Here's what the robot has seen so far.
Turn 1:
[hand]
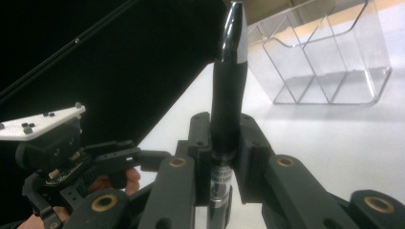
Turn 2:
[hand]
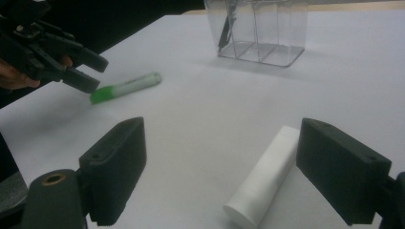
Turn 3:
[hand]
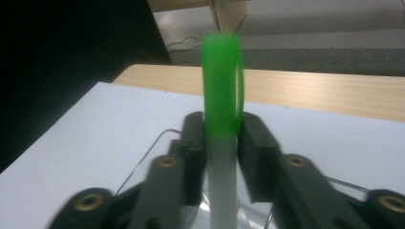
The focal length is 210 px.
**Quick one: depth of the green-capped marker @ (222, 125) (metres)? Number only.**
0.086

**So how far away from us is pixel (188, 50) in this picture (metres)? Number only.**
1.870

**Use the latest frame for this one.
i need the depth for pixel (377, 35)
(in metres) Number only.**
1.360

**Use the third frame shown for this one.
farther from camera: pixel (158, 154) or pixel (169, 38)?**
pixel (169, 38)

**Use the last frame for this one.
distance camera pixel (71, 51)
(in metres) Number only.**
1.033

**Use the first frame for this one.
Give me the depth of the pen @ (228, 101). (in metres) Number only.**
0.078

